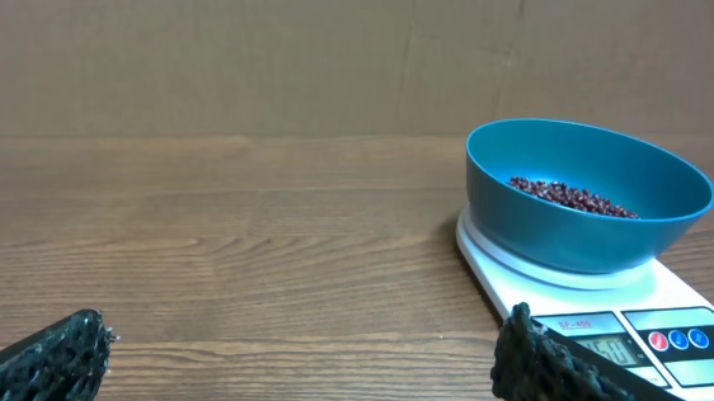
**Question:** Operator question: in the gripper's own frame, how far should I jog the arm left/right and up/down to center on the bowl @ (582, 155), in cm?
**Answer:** 25.7 right, 7.0 down

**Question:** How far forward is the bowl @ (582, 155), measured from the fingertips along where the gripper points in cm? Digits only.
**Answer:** 28.8

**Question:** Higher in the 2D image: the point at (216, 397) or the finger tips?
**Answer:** the finger tips

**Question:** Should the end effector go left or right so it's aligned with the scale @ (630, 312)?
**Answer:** right

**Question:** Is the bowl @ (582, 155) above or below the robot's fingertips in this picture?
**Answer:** above

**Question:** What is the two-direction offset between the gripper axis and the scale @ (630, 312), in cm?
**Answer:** 23.0 right, 13.7 down

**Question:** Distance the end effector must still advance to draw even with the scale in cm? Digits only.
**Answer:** 15.3

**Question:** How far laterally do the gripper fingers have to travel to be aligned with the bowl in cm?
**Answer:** 25.7 right

